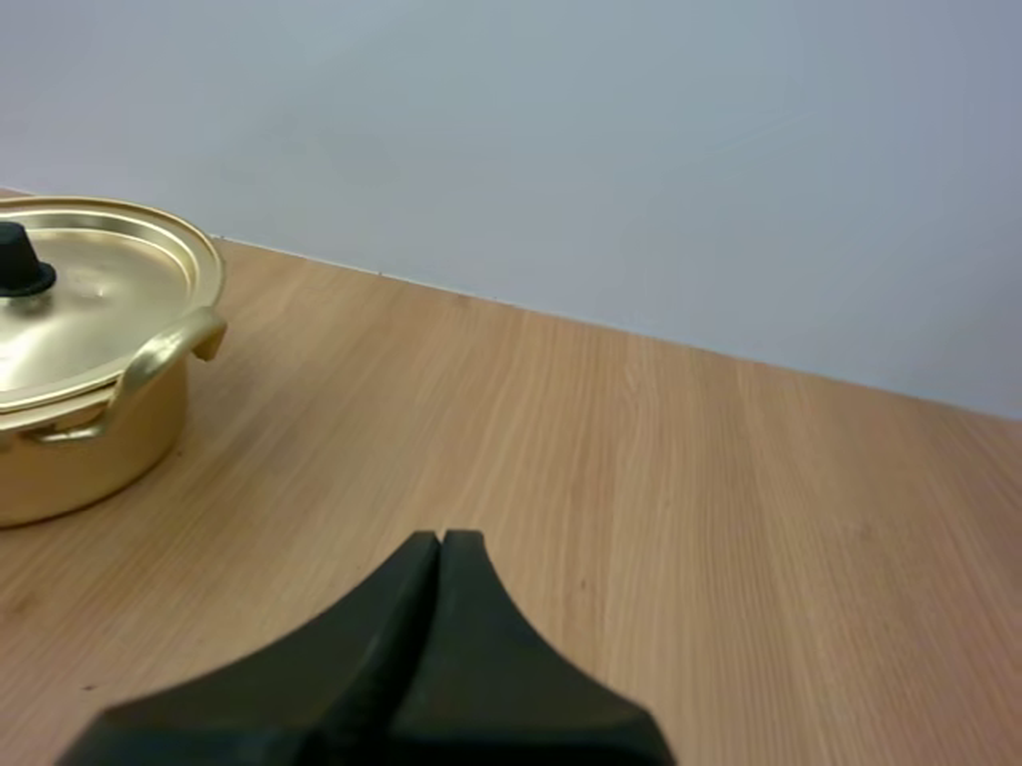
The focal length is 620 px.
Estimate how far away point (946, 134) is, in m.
0.372
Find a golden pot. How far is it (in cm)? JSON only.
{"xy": [104, 315], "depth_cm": 26.9}
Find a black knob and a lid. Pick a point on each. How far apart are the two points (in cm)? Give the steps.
Black knob: at (26, 278), depth ≈ 26.5 cm
Lid: at (98, 272), depth ≈ 29.0 cm
Difference across the image ≈ 1.6 cm
Depth difference = 29.0 − 26.5 = 2.5 cm
Total distance = √(difference across the image² + depth difference²) = √(1.6² + 2.5²) = 3.0 cm
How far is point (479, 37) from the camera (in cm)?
38.8
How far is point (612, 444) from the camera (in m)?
0.371
